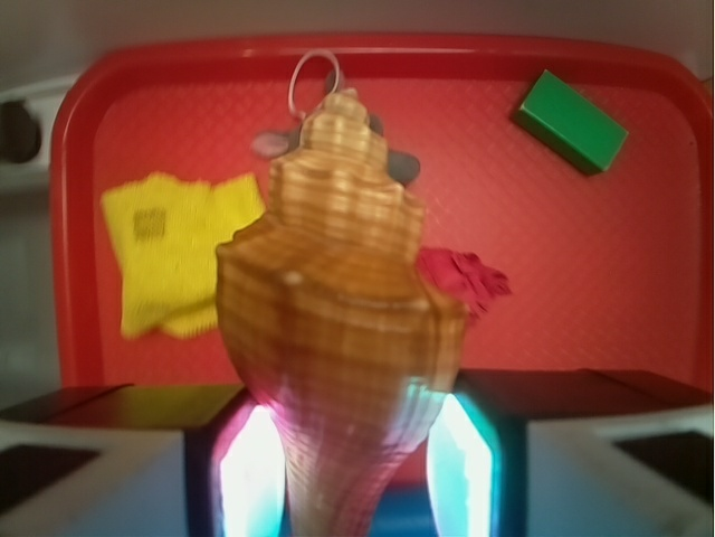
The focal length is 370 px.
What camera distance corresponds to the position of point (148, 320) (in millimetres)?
211

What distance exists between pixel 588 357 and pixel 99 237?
30.9cm

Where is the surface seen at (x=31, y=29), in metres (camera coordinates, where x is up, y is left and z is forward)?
(0.142, 0.180, 0.187)

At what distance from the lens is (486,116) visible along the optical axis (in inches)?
8.36

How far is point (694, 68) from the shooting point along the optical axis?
0.673 ft

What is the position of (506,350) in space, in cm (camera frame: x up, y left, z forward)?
(-4.6, -10.1, 22.0)

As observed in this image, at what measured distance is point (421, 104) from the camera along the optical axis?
21.2cm

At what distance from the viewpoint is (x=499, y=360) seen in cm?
22.0

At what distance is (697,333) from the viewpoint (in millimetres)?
217

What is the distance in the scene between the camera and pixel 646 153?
212 millimetres

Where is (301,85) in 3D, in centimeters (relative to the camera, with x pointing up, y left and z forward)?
(10.9, 2.2, 21.1)

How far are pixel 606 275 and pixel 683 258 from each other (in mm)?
58

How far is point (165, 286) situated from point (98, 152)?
94 mm

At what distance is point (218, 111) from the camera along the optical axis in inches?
8.36

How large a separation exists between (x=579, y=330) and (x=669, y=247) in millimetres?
80

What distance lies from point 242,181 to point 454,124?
127 millimetres

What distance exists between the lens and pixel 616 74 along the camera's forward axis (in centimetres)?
20.5

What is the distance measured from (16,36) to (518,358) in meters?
0.36
